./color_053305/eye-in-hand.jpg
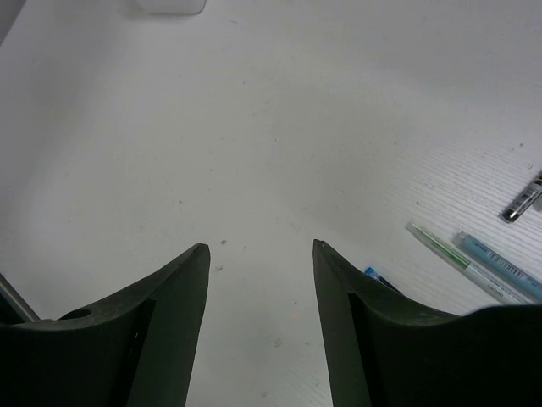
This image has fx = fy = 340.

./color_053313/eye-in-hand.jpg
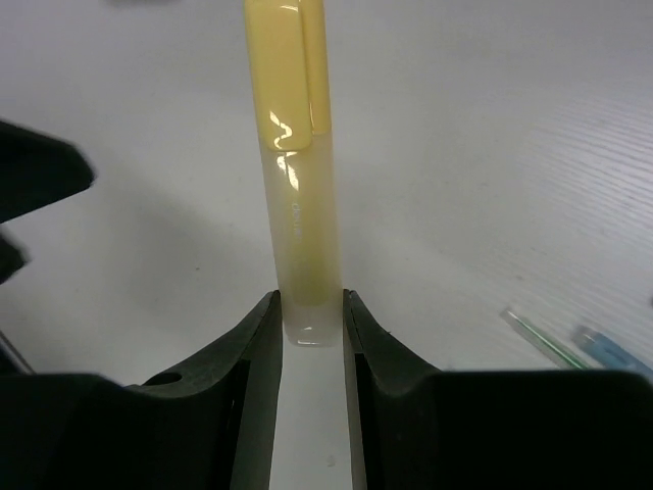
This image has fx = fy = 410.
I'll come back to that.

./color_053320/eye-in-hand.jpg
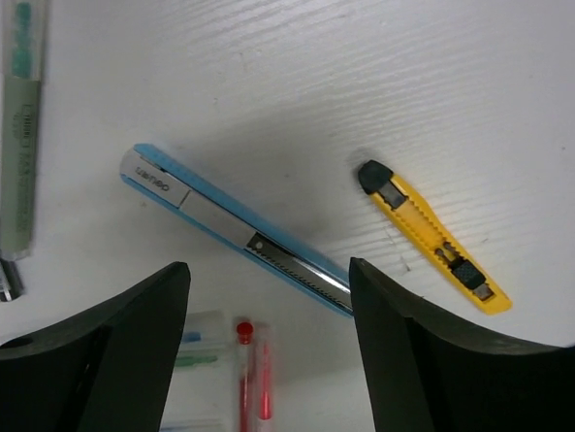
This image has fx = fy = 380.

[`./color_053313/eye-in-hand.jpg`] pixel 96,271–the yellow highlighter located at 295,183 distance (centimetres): 33.9
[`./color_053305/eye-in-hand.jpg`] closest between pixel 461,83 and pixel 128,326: pixel 128,326
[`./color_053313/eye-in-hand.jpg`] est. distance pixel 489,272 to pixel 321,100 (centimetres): 15.6
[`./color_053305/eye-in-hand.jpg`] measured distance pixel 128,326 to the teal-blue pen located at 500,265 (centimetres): 26.6
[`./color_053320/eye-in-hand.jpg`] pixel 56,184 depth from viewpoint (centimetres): 16.5
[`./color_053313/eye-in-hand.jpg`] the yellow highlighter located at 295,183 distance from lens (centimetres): 12.8
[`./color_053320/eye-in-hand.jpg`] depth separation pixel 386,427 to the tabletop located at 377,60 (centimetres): 5.0
